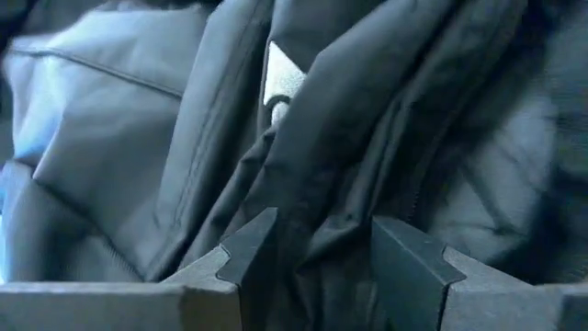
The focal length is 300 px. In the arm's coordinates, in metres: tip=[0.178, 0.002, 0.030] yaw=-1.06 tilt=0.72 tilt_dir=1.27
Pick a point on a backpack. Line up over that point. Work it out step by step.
Backpack: at (367, 119)
Where the gripper would land: (323, 220)
Error right in the picture ≈ 0.021 m
Error up in the picture ≈ 0.032 m
Picture right, in the arm's axes = (cos(yaw), sin(yaw)) = (cos(-1.06), sin(-1.06)) = (0.489, -0.872)
Picture up, in the arm's axes = (-sin(yaw), cos(yaw)) = (0.872, 0.489)
Move = error right × picture right + error up × picture up = 0.021 × (0.489, -0.872) + 0.032 × (0.872, 0.489) = (0.038, -0.003) m
Target = tip + move = (0.178, 0.002) + (0.038, -0.003) = (0.216, -0.001) m
Distance to move = √(0.038² + (-0.003)²) = 0.038 m
Lined up before moving (within 0.02 m)? 0.038 ≥ 0.02, so no
